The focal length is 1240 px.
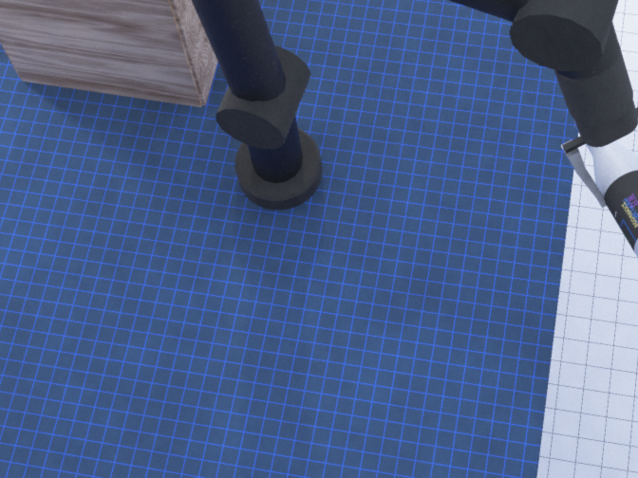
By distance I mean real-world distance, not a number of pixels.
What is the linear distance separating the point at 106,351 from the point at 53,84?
0.397 meters

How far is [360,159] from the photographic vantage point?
5.303 ft

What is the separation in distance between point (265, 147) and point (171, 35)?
193 mm

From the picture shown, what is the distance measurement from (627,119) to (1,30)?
2.662ft

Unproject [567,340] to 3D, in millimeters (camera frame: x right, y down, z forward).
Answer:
(427, 174, 2131)

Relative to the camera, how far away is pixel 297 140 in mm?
1522

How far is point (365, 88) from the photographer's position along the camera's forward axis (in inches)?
65.36

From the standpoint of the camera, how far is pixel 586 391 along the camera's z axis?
2.091 m

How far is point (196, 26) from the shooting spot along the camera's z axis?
155.9cm

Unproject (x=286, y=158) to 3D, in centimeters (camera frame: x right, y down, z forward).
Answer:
(-4.0, -9.8, 152.3)

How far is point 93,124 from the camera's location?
1667 mm

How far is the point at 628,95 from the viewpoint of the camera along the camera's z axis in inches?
47.00

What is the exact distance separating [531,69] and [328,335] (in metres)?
0.459

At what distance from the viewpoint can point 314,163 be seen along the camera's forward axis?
1579 mm

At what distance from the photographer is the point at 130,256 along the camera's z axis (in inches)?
62.32

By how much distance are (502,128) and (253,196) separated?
339 millimetres

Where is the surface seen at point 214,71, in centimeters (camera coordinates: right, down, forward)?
(-14.2, -22.7, 168.3)
